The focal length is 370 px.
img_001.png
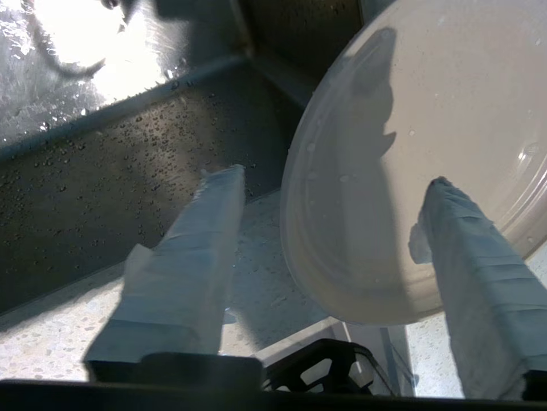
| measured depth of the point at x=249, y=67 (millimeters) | 341 |
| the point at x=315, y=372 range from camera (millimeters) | 352 |
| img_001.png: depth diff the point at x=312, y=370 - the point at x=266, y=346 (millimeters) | 106 |
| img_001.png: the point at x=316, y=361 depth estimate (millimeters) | 353 |
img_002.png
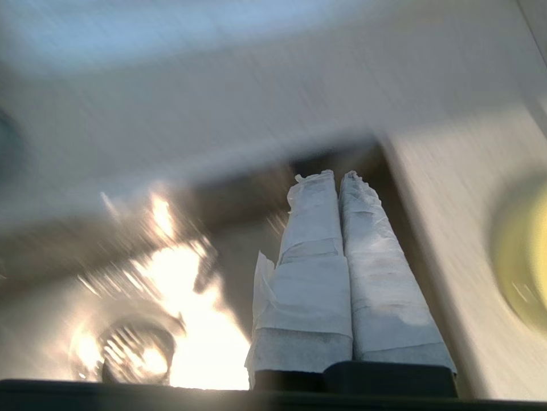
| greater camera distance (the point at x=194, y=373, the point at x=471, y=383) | point at x=194, y=373 |
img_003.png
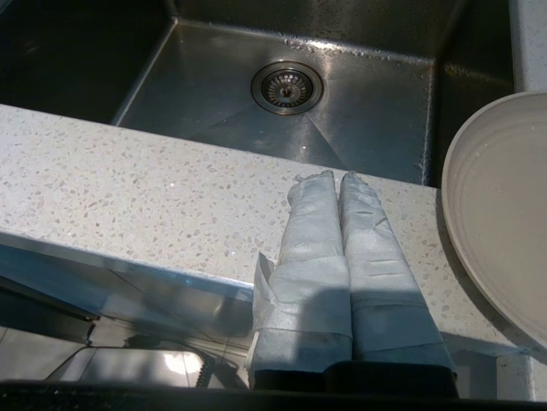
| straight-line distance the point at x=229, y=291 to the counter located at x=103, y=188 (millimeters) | 119 |
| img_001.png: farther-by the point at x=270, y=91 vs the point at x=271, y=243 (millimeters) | 109 |
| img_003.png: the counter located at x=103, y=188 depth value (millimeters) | 274 |
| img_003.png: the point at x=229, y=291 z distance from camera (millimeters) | 247 |
